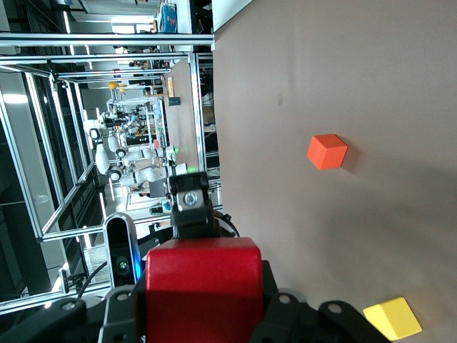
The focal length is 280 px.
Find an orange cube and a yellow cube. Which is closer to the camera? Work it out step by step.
Orange cube: pixel (327, 151), depth ≈ 50.1 cm
Yellow cube: pixel (388, 317), depth ≈ 41.5 cm
Comparison: 41.5 < 50.1
Closer: yellow cube
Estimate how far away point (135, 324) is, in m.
0.09
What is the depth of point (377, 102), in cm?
43.3
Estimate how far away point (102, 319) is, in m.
0.10
